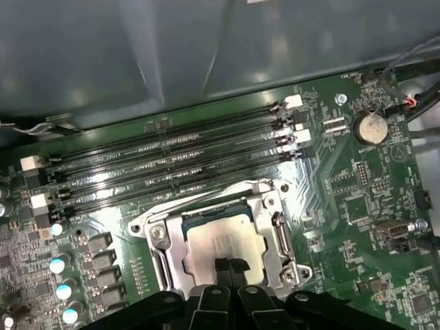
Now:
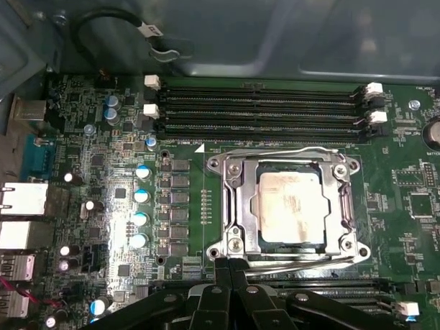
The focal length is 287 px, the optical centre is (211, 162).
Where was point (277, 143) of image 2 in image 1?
[200, 185]
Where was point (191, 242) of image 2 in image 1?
hidden
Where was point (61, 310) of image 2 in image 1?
out of view
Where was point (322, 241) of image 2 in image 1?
[263, 280]
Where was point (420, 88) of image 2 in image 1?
[346, 75]
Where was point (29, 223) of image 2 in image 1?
out of view
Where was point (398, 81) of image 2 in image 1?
[321, 75]
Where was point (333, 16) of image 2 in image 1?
[217, 62]
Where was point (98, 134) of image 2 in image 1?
out of view
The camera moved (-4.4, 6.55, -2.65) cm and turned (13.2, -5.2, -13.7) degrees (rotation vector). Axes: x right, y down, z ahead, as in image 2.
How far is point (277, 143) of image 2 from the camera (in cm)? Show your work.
Match in image 1: (200, 185)
Lens distortion: small
With the camera's turn undone = (200, 185) rotated by (-13.2, 5.2, 13.7) degrees = (212, 253)
Shift in y = 253 - 143 = 110 px
Pixels from centre = 253 - 162 = 91 px
Depth = (focal length · move down - pixels from centre · move ahead) / shift = (287 · 6.55 - 91 · (-2.65)) / 110 = (1879.85 - (-241.15)) / 110 = 2121 / 110 = 19.3 cm
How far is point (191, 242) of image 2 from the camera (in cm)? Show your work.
Match in image 1: hidden, so can't triangulate
Depth ≈ 17.4 cm
